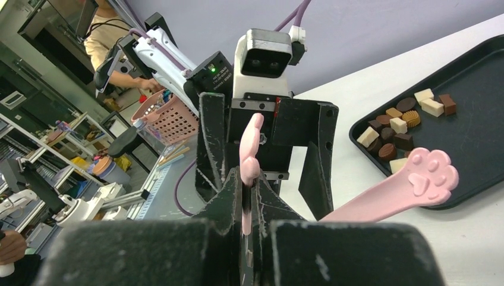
what is distance of the black tray at <466, 134> to the camera
(in inches)
=> The camera is 15.9 inches from the black tray at <466, 134>.
Relative to the gripper, how far over to the left or right is the black tray at <466, 134> (inches)?
=> 13.5 inches right, roughly.
What is the current distance between the fingertips and the cream-white chocolate at <369, 135> (inches)?
=> roughly 15.5 inches
